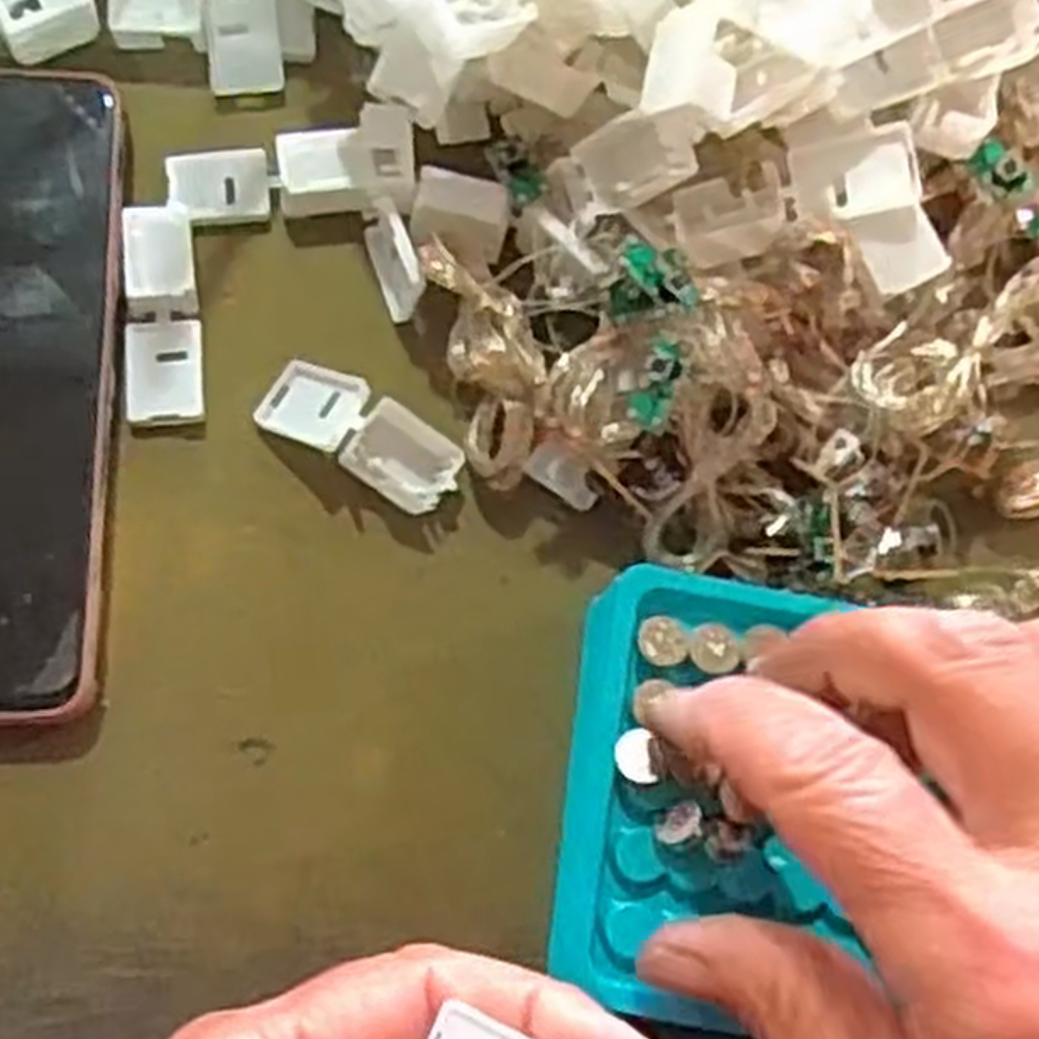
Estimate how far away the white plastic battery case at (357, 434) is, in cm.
31.8
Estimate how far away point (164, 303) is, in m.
0.319
